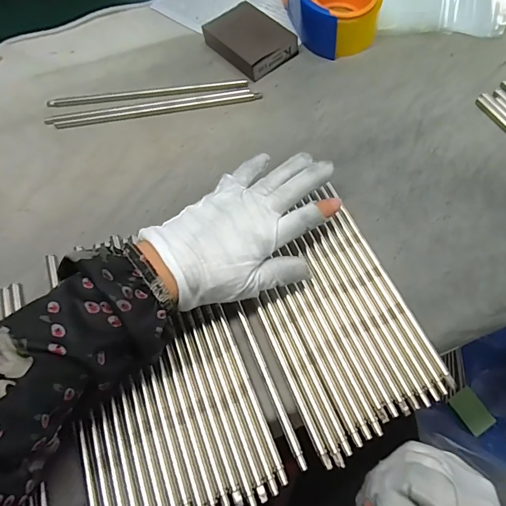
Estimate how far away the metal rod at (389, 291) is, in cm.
31.0
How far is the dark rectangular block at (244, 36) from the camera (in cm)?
44.5
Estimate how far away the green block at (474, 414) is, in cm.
89.5
